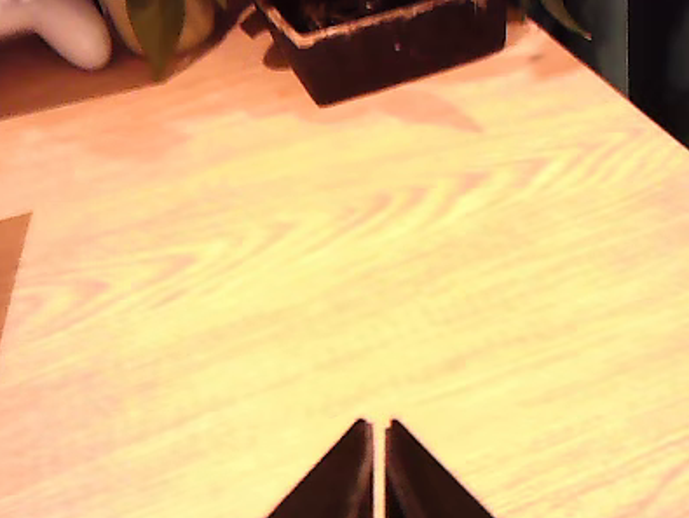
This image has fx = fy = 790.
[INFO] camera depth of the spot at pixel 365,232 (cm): 35.4
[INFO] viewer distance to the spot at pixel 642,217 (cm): 33.0
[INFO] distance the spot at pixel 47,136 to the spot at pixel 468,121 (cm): 24.7
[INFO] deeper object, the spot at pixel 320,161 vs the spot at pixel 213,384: spot at pixel 320,161
